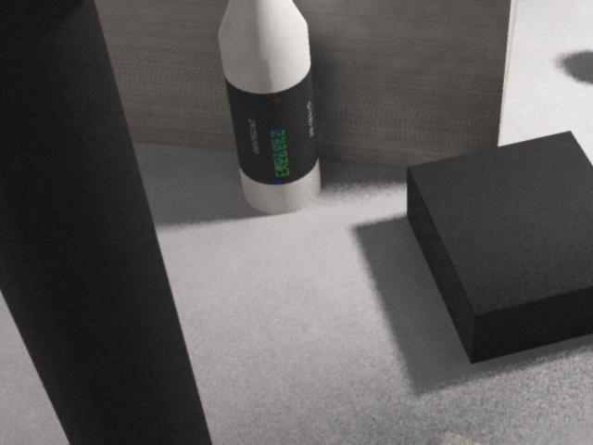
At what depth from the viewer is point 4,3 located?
282 millimetres

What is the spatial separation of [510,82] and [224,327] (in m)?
0.423

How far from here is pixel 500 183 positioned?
0.890m

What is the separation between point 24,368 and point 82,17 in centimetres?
62.5

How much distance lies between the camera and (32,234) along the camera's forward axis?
34.1 centimetres

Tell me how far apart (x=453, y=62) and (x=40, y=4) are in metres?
0.649

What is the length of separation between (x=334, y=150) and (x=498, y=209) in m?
0.203

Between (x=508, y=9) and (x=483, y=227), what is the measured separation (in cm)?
18.3

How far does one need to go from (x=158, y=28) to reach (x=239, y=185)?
171 millimetres

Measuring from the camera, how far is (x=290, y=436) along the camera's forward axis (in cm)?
81.3

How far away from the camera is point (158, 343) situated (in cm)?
40.8

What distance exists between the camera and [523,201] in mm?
873

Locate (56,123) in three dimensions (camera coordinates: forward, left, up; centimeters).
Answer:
(31.5, 7.3, 3.0)

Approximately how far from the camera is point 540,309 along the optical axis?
2.659 ft

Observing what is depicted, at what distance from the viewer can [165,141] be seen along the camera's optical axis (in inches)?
41.48

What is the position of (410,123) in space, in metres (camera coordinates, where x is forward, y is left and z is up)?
(0.961, -0.107, 0.093)

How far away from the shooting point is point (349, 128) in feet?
3.225

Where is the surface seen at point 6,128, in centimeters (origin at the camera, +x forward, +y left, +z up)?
(30.9, 8.7, 2.8)
